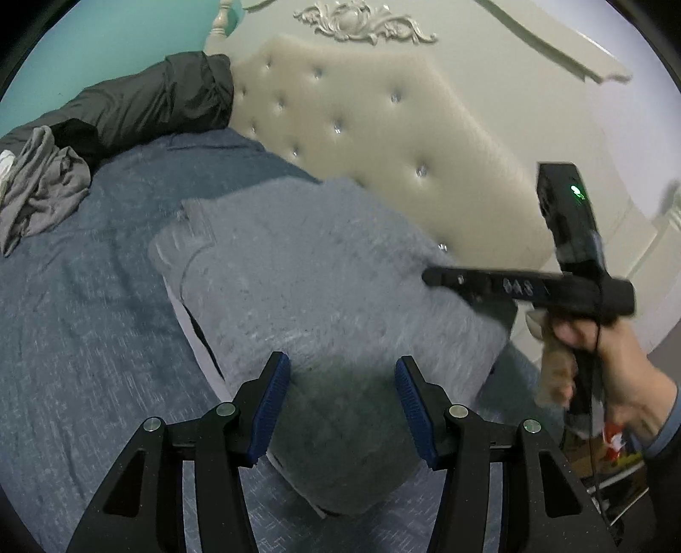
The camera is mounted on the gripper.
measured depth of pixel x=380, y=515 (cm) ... 17.2
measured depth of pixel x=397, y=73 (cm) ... 31.7
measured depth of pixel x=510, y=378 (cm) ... 30.3
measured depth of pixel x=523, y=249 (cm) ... 32.2
